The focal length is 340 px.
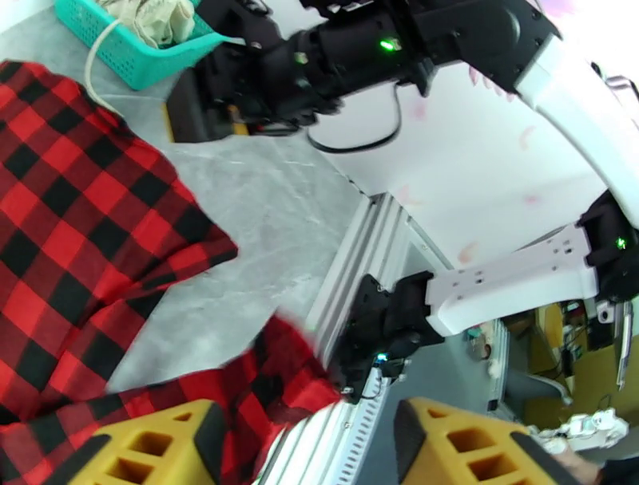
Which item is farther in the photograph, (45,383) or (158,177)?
(158,177)

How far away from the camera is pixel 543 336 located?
1.271 m

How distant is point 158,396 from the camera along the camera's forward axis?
0.282 meters

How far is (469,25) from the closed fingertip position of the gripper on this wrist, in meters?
0.180

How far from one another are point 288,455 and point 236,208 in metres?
0.316

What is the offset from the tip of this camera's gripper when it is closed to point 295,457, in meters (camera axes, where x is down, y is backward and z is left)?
(0.201, -0.255, 0.020)

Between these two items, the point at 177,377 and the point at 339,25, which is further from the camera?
the point at 177,377

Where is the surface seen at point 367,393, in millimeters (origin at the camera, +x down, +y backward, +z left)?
(204, -442, -80)

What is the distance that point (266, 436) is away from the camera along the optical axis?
318mm

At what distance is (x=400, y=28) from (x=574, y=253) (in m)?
0.254

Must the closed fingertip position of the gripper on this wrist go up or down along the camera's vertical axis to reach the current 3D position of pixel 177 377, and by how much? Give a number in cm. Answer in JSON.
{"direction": "down", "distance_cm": 8.1}

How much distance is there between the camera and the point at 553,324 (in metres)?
1.274

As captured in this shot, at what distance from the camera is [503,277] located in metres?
0.299

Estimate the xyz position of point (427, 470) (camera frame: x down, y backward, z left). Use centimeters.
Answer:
(5.2, -6.3, -2.8)

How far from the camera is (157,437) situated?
6.7 cm

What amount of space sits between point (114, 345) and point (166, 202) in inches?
6.74

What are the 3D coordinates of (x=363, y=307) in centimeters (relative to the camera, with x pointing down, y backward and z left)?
(8.5, -48.7, -7.7)

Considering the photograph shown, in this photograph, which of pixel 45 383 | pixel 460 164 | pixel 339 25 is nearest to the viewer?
pixel 339 25

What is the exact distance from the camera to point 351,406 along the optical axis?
419mm

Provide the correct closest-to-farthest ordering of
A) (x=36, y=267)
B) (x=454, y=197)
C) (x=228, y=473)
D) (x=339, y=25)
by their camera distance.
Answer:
1. (x=339, y=25)
2. (x=36, y=267)
3. (x=228, y=473)
4. (x=454, y=197)

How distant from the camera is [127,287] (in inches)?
11.89

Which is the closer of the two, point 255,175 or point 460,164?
point 255,175

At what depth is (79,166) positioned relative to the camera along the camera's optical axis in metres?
0.299

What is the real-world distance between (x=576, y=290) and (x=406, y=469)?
27.1 cm

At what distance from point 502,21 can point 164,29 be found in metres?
0.467

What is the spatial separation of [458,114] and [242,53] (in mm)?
433

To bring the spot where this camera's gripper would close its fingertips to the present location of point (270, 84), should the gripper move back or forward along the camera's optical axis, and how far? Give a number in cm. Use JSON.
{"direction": "forward", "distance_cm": 11.0}
